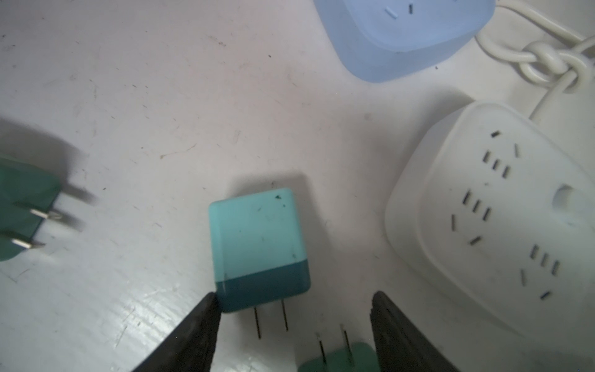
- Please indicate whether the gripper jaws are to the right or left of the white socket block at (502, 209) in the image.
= left
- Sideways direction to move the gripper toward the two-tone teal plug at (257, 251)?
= left
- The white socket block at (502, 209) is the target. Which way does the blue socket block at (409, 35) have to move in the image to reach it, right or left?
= right
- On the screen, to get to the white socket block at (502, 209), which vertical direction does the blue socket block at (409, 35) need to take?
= down
